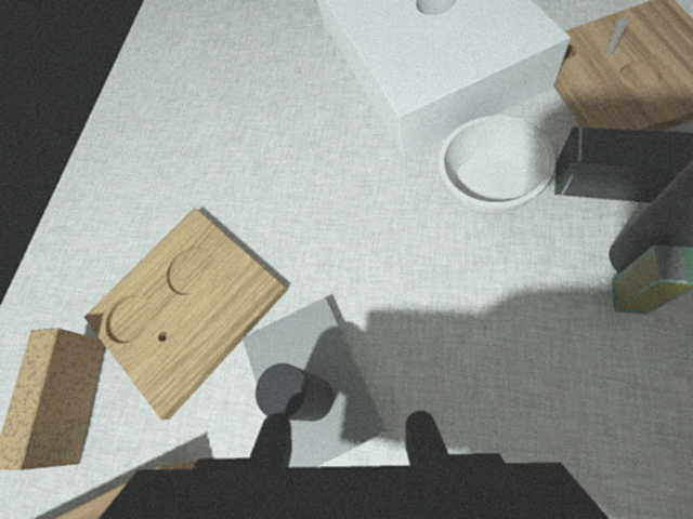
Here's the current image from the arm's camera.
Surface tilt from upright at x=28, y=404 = 90 deg
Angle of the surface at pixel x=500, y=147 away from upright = 24 deg
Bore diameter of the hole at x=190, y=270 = 4 centimeters
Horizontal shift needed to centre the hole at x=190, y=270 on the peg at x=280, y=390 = 13 centimeters
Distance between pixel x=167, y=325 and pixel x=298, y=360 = 10 centimeters
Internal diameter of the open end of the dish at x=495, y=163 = 6 centimeters
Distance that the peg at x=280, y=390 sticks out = 5 centimeters
